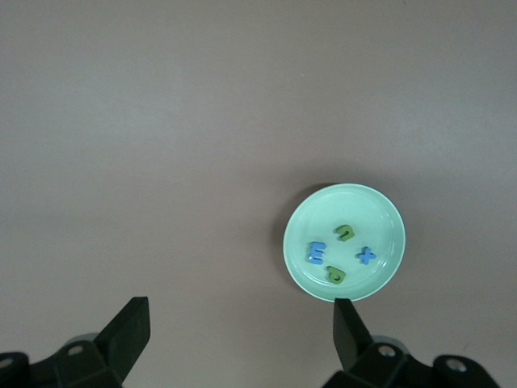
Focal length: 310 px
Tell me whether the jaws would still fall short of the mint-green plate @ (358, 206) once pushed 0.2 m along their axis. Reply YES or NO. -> YES
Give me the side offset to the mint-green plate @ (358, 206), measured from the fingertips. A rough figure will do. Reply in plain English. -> The left/right gap between the gripper fingers and the mint-green plate @ (358, 206) measures 7 in to the right.
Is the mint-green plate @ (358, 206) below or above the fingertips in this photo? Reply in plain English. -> The mint-green plate @ (358, 206) appears above the fingertips in the photo.
